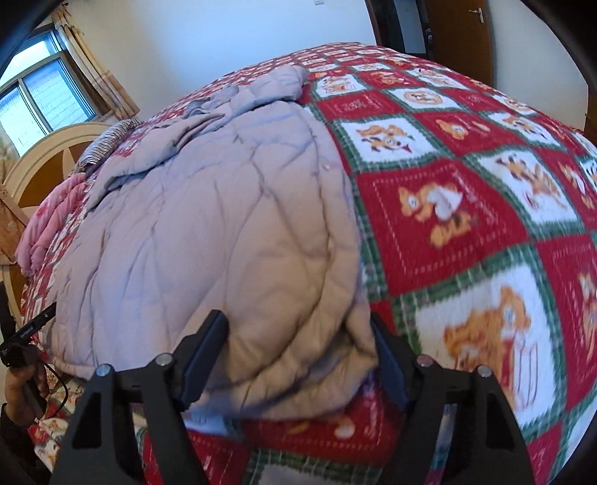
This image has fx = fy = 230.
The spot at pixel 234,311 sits 105 millimeters from the camera.
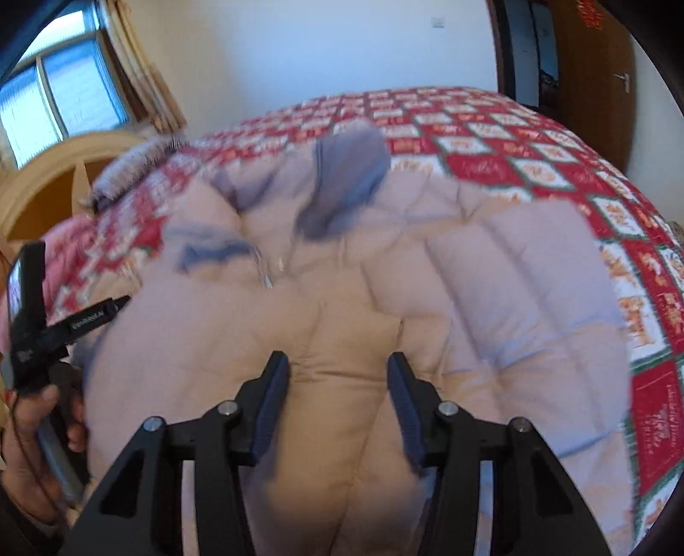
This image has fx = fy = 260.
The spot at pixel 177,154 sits 1062 millimeters from the camera.
